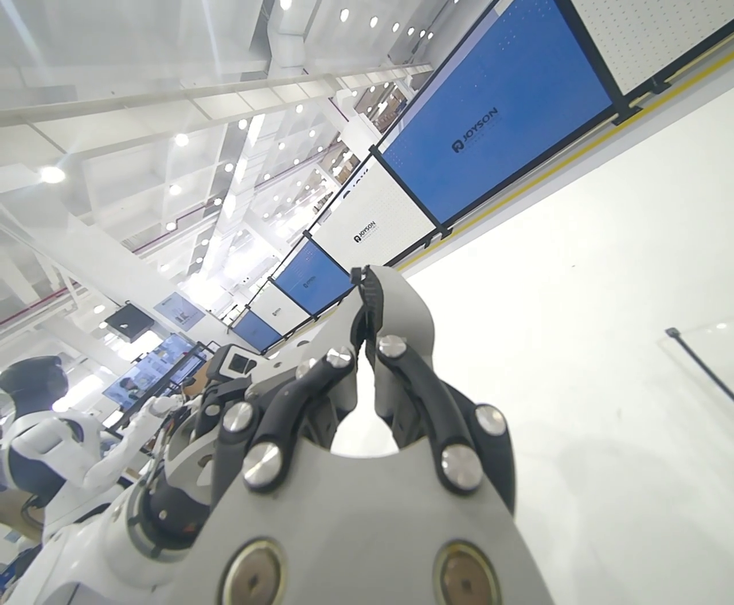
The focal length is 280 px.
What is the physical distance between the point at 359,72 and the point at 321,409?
9.78 metres

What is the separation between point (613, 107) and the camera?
1.72 metres

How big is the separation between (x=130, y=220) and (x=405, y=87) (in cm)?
813.3

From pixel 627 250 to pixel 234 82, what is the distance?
8.12 m

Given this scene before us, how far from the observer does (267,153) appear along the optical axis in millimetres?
6885

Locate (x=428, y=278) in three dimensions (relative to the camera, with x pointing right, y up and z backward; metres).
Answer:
(0.126, 0.025, -0.568)

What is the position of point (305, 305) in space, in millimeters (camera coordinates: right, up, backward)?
(-911, -211, -3631)

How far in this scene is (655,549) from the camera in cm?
12.6

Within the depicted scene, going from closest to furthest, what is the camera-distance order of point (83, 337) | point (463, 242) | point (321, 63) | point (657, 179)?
point (657, 179) → point (463, 242) → point (83, 337) → point (321, 63)

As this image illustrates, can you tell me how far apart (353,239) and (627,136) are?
221.5cm

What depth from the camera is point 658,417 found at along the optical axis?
0.16 meters

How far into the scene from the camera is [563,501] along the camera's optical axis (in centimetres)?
16.4

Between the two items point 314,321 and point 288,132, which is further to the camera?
point 288,132

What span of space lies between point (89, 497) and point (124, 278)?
451.4cm

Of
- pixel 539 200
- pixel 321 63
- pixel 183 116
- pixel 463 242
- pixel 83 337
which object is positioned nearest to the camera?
pixel 539 200

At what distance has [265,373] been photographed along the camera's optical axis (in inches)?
7.17

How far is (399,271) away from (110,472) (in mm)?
2368

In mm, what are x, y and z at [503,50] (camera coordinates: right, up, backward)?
(878, 1610, -1733)

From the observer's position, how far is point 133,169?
206.32 inches

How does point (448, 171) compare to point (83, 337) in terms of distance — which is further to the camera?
point (83, 337)

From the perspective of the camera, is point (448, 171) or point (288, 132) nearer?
point (448, 171)

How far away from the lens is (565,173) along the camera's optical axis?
5.562 feet

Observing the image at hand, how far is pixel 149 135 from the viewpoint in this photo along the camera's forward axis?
4.67 metres
